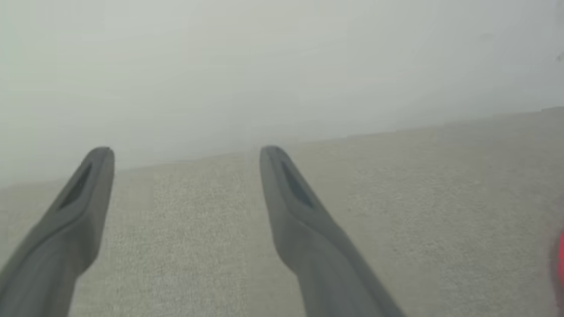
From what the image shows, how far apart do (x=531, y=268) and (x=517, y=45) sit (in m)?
0.550

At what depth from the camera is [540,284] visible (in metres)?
0.295

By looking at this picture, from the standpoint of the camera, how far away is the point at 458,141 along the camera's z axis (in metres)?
0.492

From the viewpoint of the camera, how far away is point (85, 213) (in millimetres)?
73

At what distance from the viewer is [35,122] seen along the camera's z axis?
0.500m

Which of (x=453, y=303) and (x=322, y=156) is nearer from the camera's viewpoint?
(x=453, y=303)

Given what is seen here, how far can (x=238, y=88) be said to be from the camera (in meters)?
0.584

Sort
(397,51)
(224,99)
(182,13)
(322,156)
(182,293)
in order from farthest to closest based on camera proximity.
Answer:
1. (397,51)
2. (224,99)
3. (182,13)
4. (322,156)
5. (182,293)

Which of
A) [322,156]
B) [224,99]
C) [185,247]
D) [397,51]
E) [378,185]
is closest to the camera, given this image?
[185,247]

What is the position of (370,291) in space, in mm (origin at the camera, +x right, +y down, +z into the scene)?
(15, 23, 70)

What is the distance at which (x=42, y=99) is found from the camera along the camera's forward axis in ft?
1.600

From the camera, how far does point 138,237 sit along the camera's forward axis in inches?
12.25

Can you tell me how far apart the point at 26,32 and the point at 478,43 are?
0.725 meters

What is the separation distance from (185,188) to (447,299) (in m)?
0.241

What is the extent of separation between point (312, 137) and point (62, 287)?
0.619 metres

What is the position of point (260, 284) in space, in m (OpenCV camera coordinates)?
(-0.016, 0.091, 0.276)

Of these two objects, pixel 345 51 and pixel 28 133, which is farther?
pixel 345 51

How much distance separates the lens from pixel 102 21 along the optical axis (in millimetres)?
467

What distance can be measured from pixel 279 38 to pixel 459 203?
1.106 feet

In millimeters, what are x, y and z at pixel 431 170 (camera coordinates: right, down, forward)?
(150, 12, 423)

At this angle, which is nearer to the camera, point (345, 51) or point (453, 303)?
point (453, 303)

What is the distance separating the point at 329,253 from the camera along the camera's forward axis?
76 mm

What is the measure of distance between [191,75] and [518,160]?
1.364 ft
